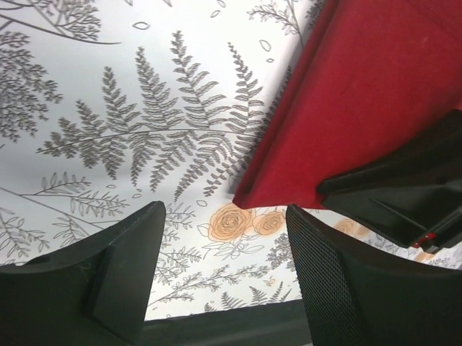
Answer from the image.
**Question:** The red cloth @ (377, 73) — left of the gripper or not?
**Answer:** nope

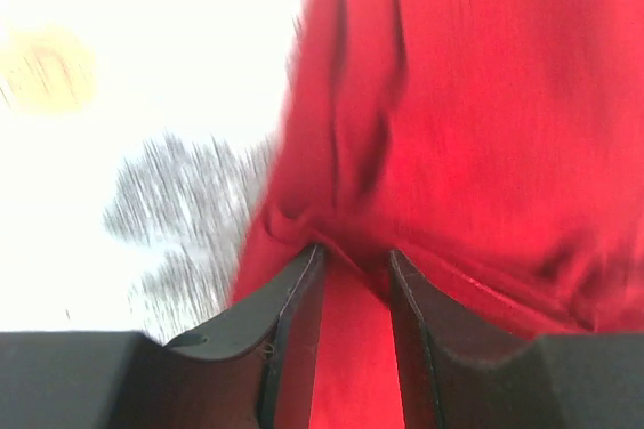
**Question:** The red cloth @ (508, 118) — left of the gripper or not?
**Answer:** nope

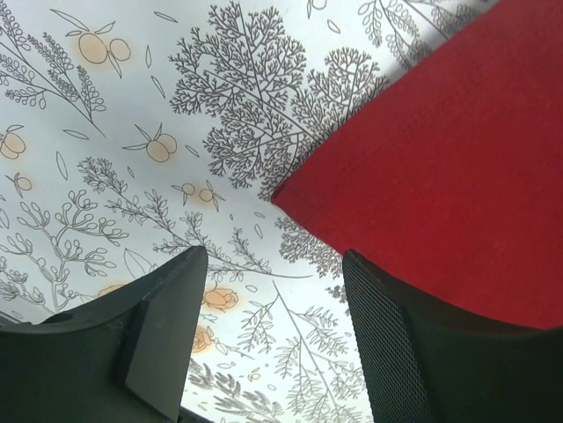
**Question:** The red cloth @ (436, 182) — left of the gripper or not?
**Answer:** nope

